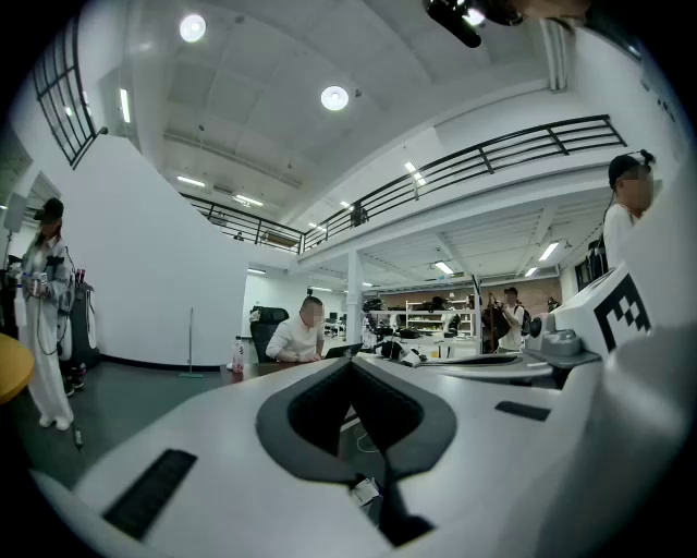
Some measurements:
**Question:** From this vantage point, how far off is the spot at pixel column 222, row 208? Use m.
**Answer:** 3.54

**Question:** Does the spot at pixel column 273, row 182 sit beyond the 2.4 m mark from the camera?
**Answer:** Yes.

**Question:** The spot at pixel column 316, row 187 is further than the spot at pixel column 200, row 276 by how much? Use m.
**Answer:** 2.88

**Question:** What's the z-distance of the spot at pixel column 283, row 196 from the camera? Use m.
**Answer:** 5.90

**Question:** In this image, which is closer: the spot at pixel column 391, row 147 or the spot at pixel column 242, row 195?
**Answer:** spot at pixel column 391, row 147

